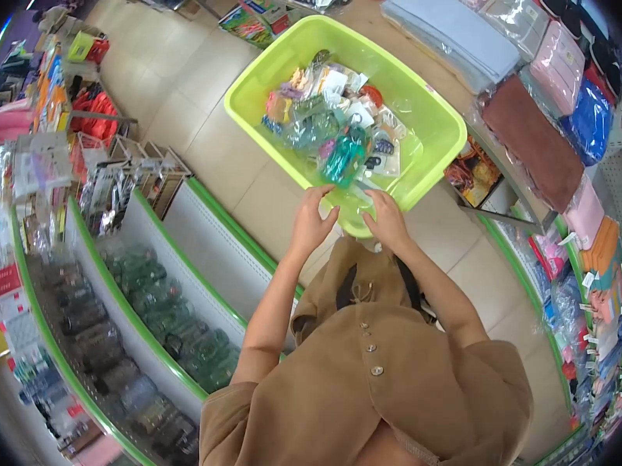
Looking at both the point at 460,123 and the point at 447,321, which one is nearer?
the point at 447,321

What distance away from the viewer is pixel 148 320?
77.7 cm

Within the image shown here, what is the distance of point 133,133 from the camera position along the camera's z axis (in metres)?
1.561

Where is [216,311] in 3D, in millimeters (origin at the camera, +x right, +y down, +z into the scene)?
(-419, 349, 959)

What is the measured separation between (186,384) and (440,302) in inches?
27.72

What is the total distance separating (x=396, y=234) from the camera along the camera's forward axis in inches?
16.79

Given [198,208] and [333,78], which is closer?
[333,78]

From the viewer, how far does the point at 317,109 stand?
0.643m

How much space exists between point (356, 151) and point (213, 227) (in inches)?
38.02

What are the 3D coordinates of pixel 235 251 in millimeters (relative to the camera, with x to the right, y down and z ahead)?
(-421, 101, 1281)

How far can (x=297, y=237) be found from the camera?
1.360 feet

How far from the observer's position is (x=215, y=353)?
2.913 ft

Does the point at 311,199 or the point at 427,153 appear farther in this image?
the point at 427,153

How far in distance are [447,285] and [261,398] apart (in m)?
0.343

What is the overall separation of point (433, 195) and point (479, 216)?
308 mm

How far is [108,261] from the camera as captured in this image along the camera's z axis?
827 millimetres

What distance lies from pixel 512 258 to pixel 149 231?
187.3 cm

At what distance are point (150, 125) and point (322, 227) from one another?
6.311 feet

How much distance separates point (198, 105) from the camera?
1.331m

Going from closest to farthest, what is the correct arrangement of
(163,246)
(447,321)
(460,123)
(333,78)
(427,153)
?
(447,321) → (460,123) → (333,78) → (427,153) → (163,246)

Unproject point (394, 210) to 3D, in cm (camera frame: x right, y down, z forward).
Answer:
(16.4, -4.4, 44.6)

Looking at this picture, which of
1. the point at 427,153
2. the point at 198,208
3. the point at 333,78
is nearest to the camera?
the point at 333,78

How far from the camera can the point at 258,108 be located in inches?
26.02
